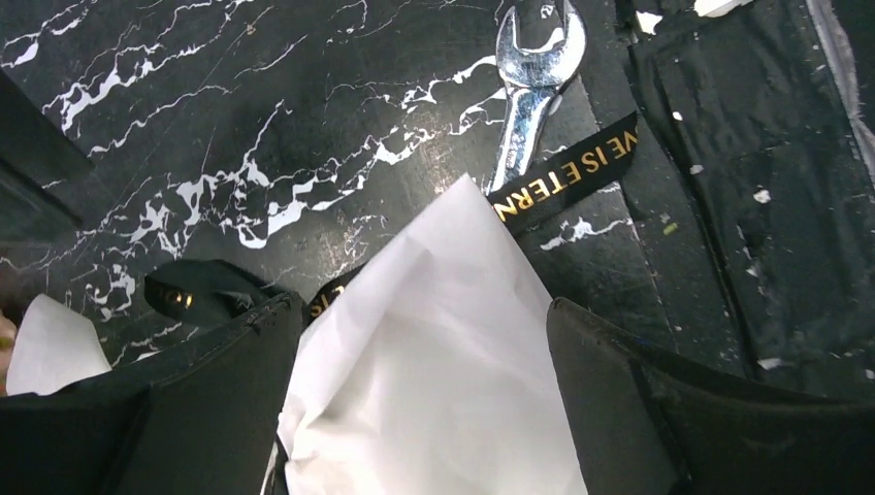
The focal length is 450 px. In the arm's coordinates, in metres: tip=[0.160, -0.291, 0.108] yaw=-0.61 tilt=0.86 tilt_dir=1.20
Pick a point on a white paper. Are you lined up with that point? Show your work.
White paper: pixel (423, 415)
Going straight down, the gripper lands at: (465, 280)
Offset right in the image: about -0.023 m
Offset up in the image: about -0.073 m
Image right, in the arm's axes = (cos(yaw), sin(yaw)) = (cos(-0.61), sin(-0.61)) = (0.820, -0.573)
Image up, in the arm's axes = (-sin(yaw), cos(yaw)) = (0.573, 0.820)
Move = offset right * image right + offset up * image up = -0.023 * (0.820, -0.573) + (-0.073) * (0.573, 0.820) = (-0.061, -0.047) m
New position = tip + move = (0.160, -0.291) + (-0.061, -0.047) = (0.099, -0.338) m
Length of the move = sqrt((-0.061)^2 + (-0.047)^2) = 0.077 m
Lined up (within 0.02 m)? 0.077 >= 0.02, so no
